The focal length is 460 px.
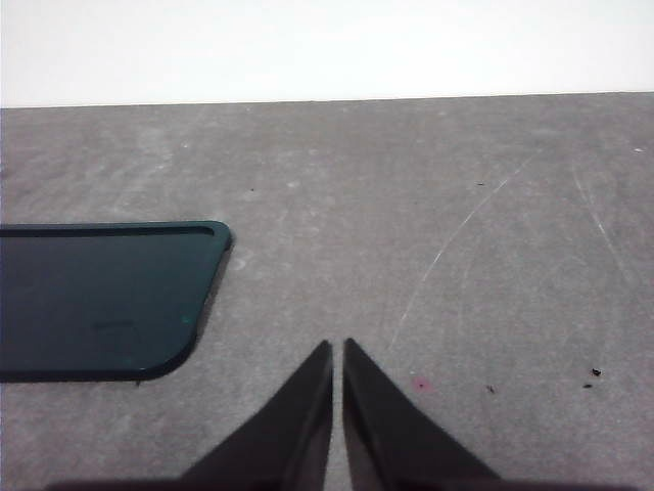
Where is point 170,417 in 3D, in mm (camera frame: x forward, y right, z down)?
(240, -86, 90)

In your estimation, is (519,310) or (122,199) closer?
(519,310)

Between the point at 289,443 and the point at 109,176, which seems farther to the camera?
the point at 109,176

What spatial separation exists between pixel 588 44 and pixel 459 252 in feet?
1.57

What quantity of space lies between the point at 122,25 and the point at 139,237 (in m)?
0.41

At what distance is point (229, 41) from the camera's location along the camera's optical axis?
647mm

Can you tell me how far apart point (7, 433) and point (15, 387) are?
32 millimetres

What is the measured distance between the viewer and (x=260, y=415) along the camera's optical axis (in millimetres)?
84

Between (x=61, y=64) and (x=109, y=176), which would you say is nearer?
(x=109, y=176)

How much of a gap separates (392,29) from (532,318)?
48.7 centimetres

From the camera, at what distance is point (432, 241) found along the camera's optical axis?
372 millimetres

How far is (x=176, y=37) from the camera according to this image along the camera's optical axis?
0.64 meters

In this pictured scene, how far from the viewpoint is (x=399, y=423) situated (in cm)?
8.0

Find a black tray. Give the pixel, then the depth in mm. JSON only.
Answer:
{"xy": [97, 299], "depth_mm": 316}

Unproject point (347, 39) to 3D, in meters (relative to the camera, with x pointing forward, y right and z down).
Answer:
(0.644, 0.018, -0.285)

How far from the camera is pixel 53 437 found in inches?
9.14

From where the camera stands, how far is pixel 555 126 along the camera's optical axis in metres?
0.58

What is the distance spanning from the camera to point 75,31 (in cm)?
64.0
